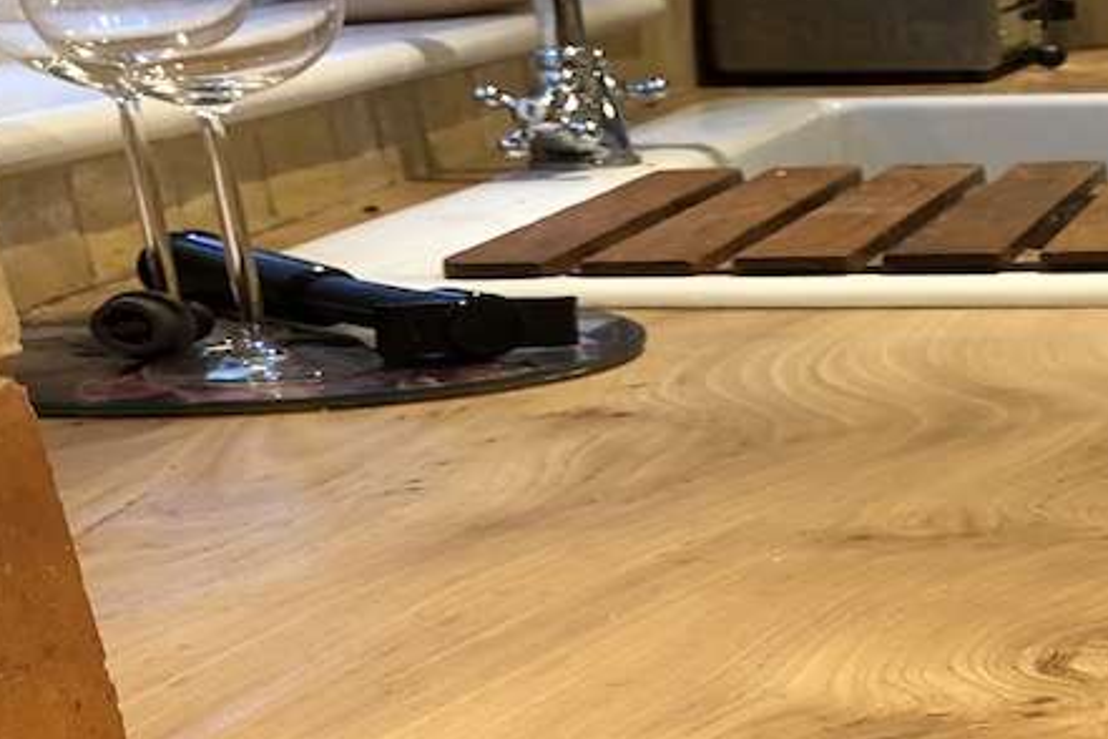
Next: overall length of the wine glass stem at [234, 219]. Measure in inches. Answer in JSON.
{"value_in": 3.3}
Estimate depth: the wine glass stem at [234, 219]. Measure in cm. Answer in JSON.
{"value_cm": 126.6}
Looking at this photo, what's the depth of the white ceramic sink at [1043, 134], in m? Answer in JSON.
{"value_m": 1.993}
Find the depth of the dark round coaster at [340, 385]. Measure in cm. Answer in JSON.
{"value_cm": 120.4}
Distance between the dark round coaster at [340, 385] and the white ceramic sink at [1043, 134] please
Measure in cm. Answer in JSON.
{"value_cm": 89.5}
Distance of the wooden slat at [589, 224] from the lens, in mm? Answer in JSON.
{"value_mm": 1487}
